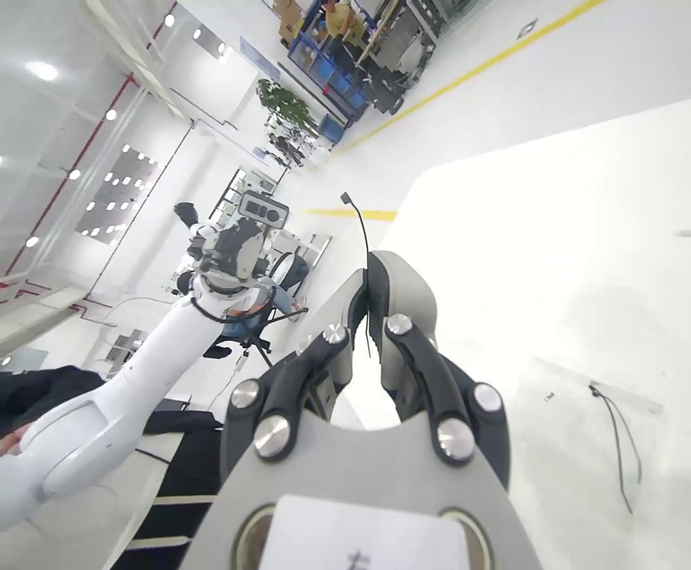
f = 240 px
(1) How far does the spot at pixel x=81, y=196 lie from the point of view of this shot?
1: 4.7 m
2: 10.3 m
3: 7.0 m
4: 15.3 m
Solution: 1
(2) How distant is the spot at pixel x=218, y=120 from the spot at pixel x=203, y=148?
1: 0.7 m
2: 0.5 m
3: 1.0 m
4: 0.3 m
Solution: 1
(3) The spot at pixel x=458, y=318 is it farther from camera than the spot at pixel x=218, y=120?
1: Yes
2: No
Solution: 2
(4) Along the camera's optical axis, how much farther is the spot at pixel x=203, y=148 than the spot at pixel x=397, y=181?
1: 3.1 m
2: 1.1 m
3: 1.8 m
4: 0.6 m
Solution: 1
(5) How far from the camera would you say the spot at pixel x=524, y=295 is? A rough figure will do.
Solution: 0.3 m.
